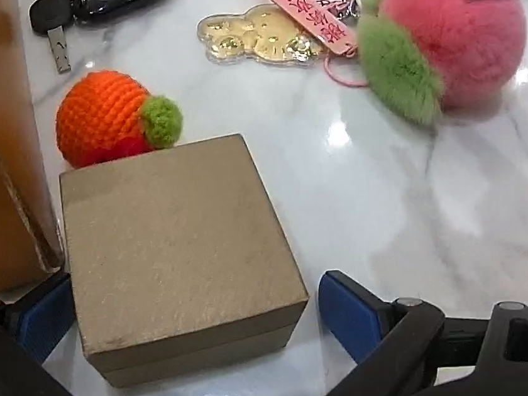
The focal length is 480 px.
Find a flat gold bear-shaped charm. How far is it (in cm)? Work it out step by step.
Location: (257, 38)
Endpoints: (197, 30), (308, 35)
Span in pixels = √((308 - 197)² + (35 - 30)²) = 111 px
Real span ≈ 5.9 cm
Depth = focal length · real span / span in pixels = 480 · 5.9 / 111 = 25.5 cm
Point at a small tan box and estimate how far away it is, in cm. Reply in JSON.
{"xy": [175, 251], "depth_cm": 12.0}
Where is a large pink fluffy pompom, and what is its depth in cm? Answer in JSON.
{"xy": [456, 31], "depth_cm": 18.0}
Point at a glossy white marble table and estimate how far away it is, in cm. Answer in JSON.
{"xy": [417, 201], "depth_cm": 18.1}
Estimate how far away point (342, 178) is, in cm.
19.0
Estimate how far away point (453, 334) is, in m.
0.088
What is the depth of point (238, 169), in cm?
13.6
